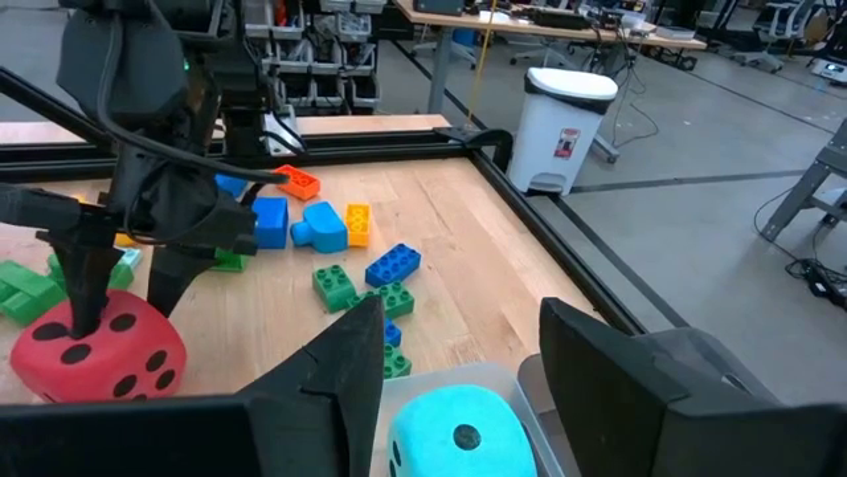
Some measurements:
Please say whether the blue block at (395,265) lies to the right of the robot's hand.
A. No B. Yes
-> A
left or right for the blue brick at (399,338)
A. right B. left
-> B
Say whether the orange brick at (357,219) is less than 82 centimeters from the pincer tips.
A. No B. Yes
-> B
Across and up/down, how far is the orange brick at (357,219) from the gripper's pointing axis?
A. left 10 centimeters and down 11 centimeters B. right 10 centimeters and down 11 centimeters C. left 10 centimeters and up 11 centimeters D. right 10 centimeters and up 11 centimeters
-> A
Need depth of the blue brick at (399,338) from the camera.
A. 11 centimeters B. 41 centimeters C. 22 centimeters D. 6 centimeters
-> B
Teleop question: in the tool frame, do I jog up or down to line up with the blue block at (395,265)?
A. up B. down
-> B
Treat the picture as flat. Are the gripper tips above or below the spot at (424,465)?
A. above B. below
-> A
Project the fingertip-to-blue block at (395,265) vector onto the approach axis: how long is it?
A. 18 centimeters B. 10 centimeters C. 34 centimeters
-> C
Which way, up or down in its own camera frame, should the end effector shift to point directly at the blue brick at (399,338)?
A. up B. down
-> B
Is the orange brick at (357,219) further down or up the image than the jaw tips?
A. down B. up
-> B
